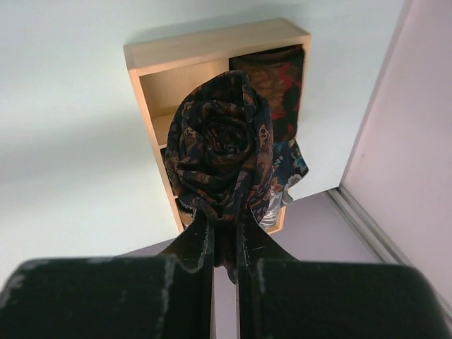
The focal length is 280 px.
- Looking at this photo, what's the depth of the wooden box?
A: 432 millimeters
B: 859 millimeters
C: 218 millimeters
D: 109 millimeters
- C
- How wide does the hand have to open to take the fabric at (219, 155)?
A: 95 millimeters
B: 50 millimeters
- B
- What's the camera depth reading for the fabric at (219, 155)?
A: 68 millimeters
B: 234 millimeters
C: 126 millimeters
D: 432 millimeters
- C
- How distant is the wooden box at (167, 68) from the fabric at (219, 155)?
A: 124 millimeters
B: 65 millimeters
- A
